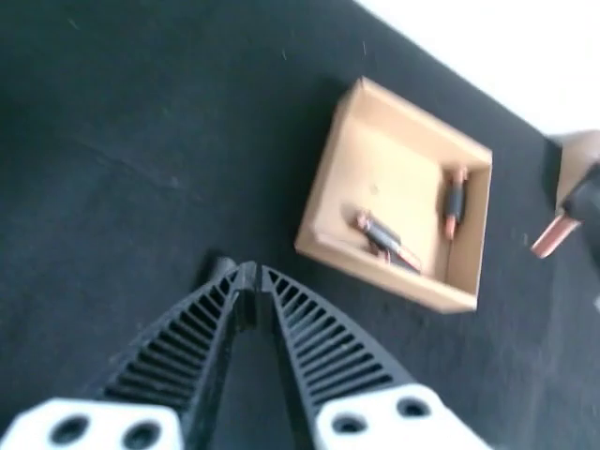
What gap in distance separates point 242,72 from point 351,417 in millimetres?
390

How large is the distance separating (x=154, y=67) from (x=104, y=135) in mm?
84

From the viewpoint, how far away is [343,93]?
1.508ft

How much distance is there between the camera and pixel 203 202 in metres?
0.353

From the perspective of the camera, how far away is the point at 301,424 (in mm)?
83

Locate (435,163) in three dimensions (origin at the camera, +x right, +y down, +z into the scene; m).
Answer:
(0.150, -0.066, 0.470)

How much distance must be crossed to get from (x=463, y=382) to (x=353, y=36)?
15.54 inches

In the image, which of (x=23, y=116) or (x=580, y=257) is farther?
(x=580, y=257)

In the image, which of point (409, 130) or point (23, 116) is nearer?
point (23, 116)

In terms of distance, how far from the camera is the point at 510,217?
0.518 metres

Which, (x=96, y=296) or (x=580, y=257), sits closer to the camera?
(x=96, y=296)

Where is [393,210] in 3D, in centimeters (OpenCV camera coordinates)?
(9.5, -1.3, 43.3)

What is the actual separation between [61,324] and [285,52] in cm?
32.8

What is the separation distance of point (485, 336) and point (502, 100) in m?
0.324

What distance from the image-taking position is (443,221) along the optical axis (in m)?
0.460

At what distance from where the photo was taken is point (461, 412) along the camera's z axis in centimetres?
40.5

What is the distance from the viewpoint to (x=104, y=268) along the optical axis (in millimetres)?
308

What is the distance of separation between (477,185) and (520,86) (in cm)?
19.0

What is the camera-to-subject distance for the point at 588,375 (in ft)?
1.597

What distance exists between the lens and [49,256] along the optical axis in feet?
0.972

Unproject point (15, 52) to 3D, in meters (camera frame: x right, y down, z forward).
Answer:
(-0.226, -0.135, 0.335)
